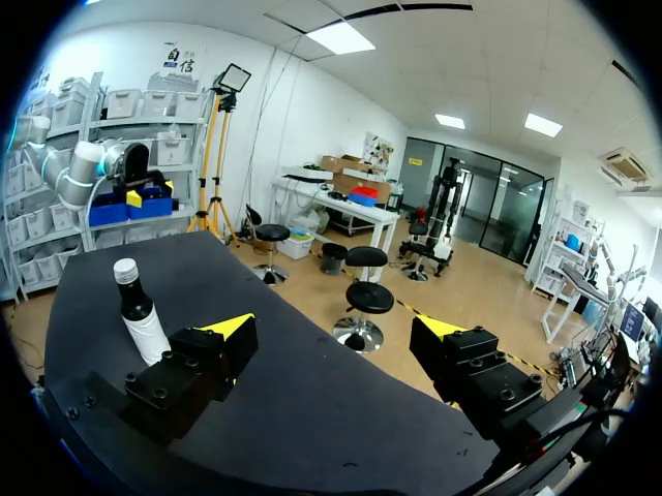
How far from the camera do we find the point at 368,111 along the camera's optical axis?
3616 mm

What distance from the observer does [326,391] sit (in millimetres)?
307

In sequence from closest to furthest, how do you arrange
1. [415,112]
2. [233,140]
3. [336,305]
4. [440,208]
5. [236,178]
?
[336,305]
[233,140]
[236,178]
[440,208]
[415,112]

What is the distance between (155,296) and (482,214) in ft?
18.215

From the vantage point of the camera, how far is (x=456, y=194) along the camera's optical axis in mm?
2543

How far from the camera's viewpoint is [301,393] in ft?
0.968

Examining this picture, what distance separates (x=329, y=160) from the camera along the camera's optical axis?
122.58 inches

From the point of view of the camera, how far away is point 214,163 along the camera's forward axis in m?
2.018

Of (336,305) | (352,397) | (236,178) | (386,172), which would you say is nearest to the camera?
(352,397)

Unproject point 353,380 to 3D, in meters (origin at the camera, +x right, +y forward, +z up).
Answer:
(0.031, 0.335, -0.246)

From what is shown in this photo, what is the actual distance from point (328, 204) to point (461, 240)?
4107 mm

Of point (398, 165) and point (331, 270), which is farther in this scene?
point (398, 165)

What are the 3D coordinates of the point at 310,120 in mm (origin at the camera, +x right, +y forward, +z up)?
(-365, 2797, 1796)

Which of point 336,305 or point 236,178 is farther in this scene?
point 236,178

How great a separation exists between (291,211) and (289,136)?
1068mm

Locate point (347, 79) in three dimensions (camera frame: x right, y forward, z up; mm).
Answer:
(176, 2744, 2625)

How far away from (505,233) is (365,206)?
4.098 meters

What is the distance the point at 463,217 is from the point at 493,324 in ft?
11.600

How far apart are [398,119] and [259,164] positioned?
369.7cm

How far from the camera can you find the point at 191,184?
181.8cm

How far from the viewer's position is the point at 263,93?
208.3cm

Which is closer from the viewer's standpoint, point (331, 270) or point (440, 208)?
point (331, 270)

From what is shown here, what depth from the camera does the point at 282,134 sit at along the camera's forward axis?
2.575 metres
